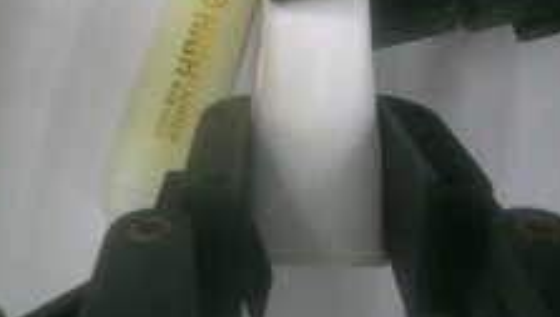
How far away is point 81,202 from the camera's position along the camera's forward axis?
144mm

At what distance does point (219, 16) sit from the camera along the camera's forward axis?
14.7 cm

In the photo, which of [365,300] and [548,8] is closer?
[548,8]

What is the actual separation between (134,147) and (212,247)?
0.230 feet

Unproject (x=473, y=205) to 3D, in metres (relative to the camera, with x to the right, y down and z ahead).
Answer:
(0.025, 0.006, 0.071)

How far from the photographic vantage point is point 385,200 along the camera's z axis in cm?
9.0

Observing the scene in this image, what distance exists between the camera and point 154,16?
0.155 m

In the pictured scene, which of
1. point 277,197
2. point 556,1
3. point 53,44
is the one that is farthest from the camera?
point 53,44

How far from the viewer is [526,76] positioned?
19.2 cm

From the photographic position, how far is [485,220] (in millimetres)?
72

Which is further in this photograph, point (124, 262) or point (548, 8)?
point (548, 8)

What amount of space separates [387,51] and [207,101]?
0.219ft

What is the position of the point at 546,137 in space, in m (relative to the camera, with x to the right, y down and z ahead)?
(0.092, -0.008, 0.192)

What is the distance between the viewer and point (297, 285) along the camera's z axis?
0.521ft

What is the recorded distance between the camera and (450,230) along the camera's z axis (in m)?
0.072

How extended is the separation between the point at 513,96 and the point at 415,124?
12.1 centimetres

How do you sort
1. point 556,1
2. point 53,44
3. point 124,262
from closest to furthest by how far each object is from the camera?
point 124,262 < point 556,1 < point 53,44

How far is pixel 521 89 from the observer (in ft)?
0.627

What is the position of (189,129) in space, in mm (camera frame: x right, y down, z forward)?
(-23, -8, 140)

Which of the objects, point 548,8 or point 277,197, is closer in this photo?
point 277,197

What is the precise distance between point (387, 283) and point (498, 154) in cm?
5.9

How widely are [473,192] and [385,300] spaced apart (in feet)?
0.336
